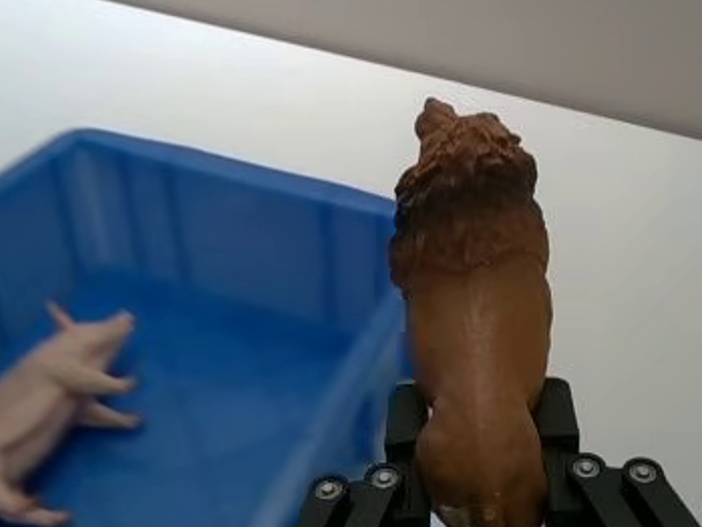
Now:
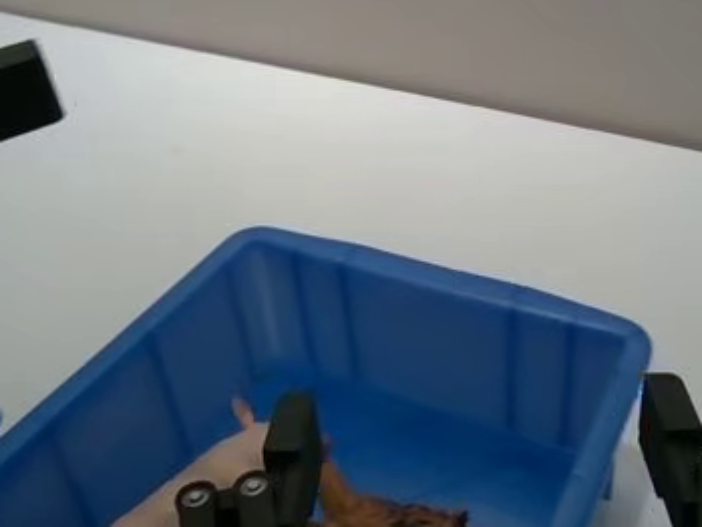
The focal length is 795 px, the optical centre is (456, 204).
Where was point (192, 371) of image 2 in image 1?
[12, 264]
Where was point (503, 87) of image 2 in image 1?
[348, 33]
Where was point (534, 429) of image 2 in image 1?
[350, 322]
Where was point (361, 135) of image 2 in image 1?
[205, 72]
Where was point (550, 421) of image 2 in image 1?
[364, 313]
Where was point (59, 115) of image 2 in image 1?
out of view
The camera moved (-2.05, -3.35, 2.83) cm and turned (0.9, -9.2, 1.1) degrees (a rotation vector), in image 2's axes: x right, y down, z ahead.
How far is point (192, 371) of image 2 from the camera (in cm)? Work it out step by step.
In image 1: (12, 264)
Lens distortion: small
Corrected for the turn = (12, 264) rotated by (-0.9, 9.2, -1.1) degrees = (168, 279)
Disparity in y = 279 - 371 = -92 px
Pixels from centre = 279 - 204 = 75 px
Depth = (focal length * move down - pixels from centre * move ahead) / disparity = (795 * (-3.35) - 75 * 2.83) / (-92) = (-2663.25 - 212.25) / (-92) = -2875.5 / (-92) = 31.3 cm
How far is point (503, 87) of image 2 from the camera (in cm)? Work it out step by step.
In image 1: (348, 33)
Lens distortion: small
Corrected for the turn = (348, 33) rotated by (-0.9, 9.2, -1.1) degrees = (473, 48)
Disparity in y = 48 - 87 = -39 px
Pixels from centre = 48 - 204 = -156 px
Depth = (focal length * move down - pixels from centre * move ahead) / disparity = (795 * (-3.35) - (-156) * 2.83) / (-39) = (-2663.25 - (-441.48)) / (-39) = -2221.77 / (-39) = 57.0 cm
